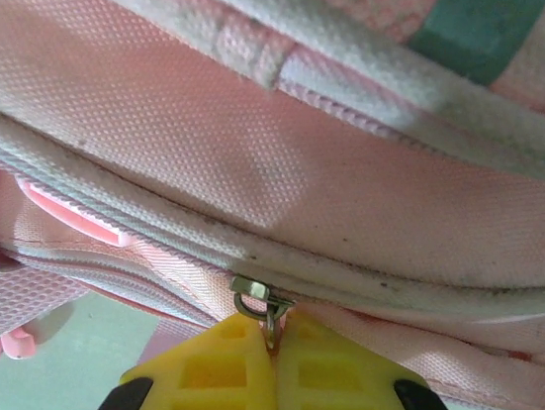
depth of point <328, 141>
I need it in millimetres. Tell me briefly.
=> I'd estimate 70 millimetres.
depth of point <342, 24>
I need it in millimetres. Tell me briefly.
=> I'd estimate 54 millimetres.
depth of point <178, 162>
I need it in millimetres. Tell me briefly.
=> I'd estimate 69 millimetres.
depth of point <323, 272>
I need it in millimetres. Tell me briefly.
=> I'd estimate 76 millimetres.
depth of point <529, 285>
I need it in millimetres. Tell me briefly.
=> I'd estimate 77 millimetres.
